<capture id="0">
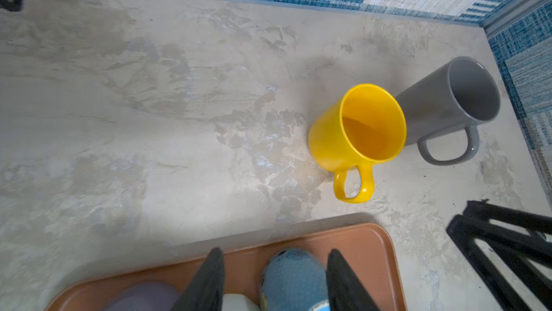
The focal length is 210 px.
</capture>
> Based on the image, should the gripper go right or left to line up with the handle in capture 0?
right
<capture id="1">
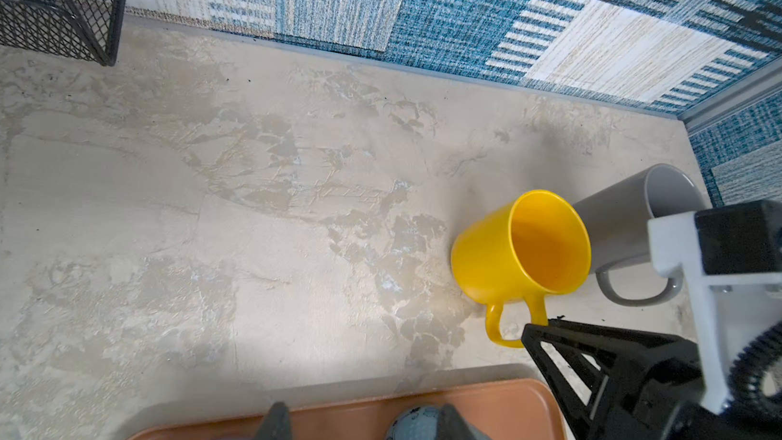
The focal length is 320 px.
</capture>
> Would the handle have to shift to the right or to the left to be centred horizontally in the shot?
left
